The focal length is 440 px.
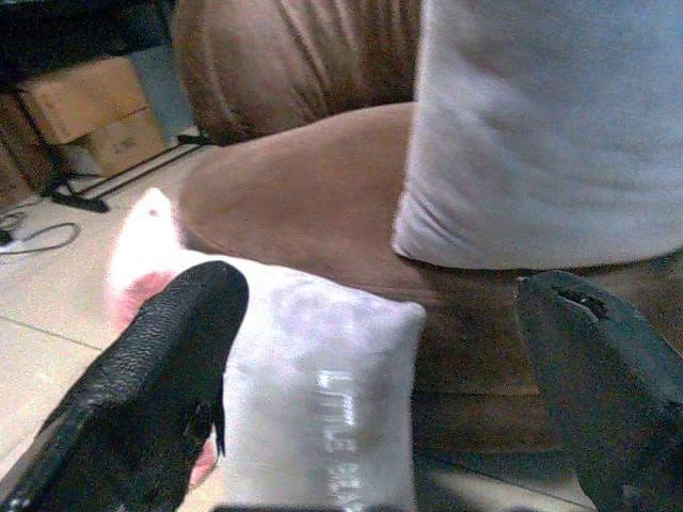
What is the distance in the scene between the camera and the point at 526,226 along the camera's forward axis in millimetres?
330

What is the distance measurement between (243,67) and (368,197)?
15.70 inches

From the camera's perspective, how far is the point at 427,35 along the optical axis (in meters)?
0.291

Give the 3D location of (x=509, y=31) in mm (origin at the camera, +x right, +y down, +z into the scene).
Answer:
(93, -127, 245)

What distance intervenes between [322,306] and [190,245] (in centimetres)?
30.5

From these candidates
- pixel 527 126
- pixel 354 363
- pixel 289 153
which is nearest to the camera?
pixel 527 126

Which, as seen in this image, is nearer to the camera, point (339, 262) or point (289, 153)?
point (339, 262)

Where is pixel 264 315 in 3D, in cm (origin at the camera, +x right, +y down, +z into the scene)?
(-6.8, 5.0, 36.6)

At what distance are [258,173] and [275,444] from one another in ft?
1.116

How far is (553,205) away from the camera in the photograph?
31.0 cm

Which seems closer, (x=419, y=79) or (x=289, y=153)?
(x=419, y=79)

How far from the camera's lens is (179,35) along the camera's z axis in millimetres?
700

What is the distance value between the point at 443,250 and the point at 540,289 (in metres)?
0.291

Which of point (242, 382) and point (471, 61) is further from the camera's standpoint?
point (242, 382)

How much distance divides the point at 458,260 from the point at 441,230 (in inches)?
1.38

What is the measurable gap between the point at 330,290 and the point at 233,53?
1.699 feet

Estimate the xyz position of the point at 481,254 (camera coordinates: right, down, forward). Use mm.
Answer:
(114, -1, 365)

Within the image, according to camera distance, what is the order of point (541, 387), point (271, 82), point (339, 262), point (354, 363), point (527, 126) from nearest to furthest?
point (541, 387), point (527, 126), point (354, 363), point (339, 262), point (271, 82)

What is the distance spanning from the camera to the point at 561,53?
24.1 cm

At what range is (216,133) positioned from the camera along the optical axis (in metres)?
0.759

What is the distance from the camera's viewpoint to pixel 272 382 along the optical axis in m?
0.348

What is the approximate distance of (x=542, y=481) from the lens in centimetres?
58.5

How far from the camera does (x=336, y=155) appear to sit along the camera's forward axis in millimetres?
550
